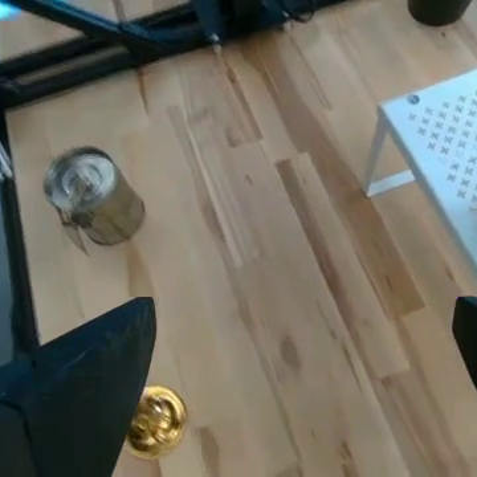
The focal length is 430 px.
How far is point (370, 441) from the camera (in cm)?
41.3
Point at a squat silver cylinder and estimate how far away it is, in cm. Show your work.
Pixel: (98, 204)
Edge pixels: (62, 156), (124, 241)
Size in pixels = √((124 - 62)² + (241 - 156)²) = 105 px
Real size ≈ 11.4 cm
Distance = focal length × real size / size in pixels = 430 × 11.4 / 105 = 46.7 cm
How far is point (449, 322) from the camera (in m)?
0.452
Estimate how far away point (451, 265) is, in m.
0.475
